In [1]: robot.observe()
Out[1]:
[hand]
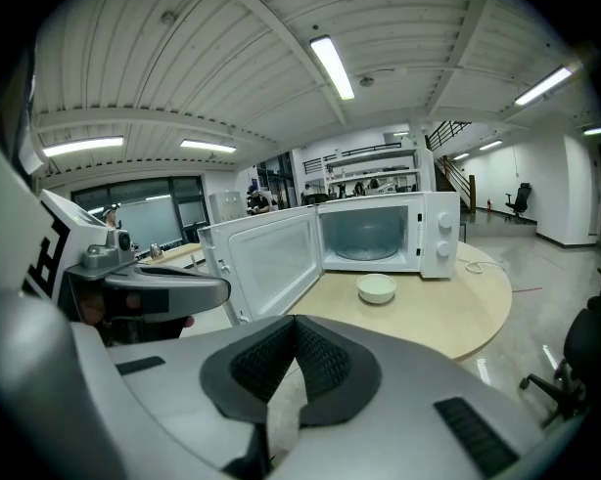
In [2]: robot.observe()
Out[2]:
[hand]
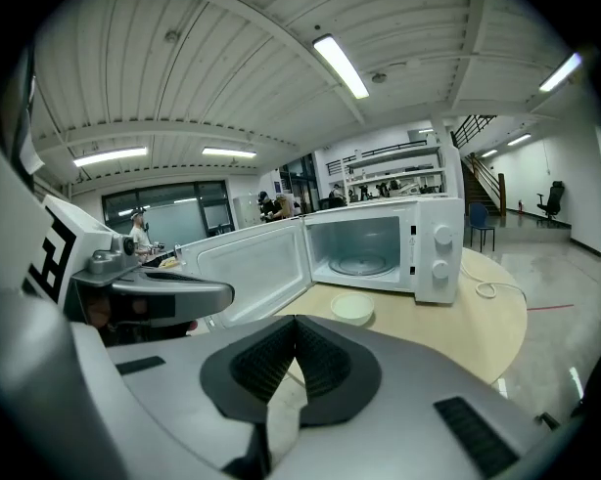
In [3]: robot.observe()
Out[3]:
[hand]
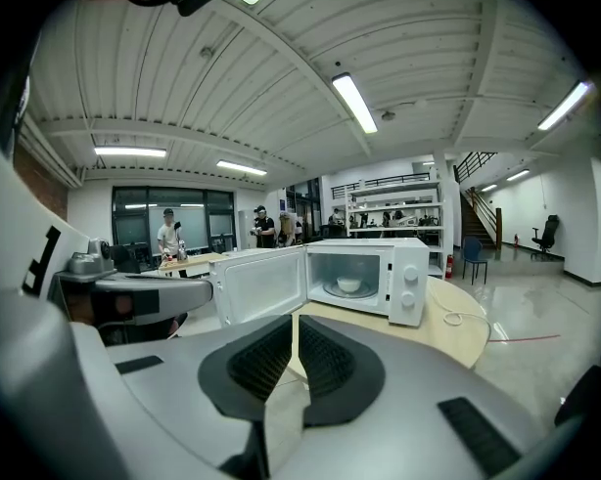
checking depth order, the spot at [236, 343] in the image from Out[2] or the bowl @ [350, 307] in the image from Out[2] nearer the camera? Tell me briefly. the spot at [236, 343] in the image from Out[2]
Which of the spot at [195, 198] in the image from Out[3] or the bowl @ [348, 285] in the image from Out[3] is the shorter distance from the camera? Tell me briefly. Going with the bowl @ [348, 285] in the image from Out[3].
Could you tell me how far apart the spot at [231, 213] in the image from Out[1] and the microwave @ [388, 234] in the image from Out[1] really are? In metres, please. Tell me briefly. About 4.403 m.
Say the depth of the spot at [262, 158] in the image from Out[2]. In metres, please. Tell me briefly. 4.185 m, roughly.
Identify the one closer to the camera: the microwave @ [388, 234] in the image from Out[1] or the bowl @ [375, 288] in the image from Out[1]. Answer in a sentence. The closer one is the bowl.
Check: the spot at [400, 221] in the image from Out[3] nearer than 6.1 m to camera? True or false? true
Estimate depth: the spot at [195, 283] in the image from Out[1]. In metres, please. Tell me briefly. 0.101 m or so.
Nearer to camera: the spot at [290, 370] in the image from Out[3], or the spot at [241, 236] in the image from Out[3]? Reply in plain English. The spot at [290, 370] in the image from Out[3], I think.
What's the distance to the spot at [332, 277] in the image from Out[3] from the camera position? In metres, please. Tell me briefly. About 0.779 m.
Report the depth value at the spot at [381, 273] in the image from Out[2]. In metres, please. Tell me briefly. Roughly 0.421 m.
